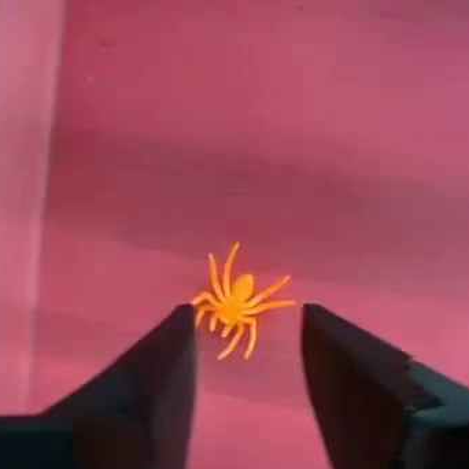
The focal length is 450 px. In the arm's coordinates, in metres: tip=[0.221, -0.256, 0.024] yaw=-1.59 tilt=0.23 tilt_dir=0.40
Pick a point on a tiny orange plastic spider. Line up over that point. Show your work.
Tiny orange plastic spider: at (233, 306)
Where the gripper would land: (255, 291)
Error right in the image ≈ -0.007 m
Error up in the image ≈ -0.005 m
Image right, in the arm's axes = (cos(yaw), sin(yaw)) = (cos(-1.59), sin(-1.59)) = (-0.019, -1.000)
Image up, in the arm's axes = (-sin(yaw), cos(yaw)) = (1.000, -0.019)
Move = error right * image right + error up * image up = -0.007 * (-0.019, -1.000) + (-0.005) * (1.000, -0.019) = (-0.005, 0.007) m
Target = tip + move = (0.221, -0.256) + (-0.005, 0.007) = (0.216, -0.249) m
Distance to move = sqrt((-0.005)^2 + 0.007^2) = 0.009 m
Lined up to begin with (within 0.02 m)? 0.009 < 0.02, so yes
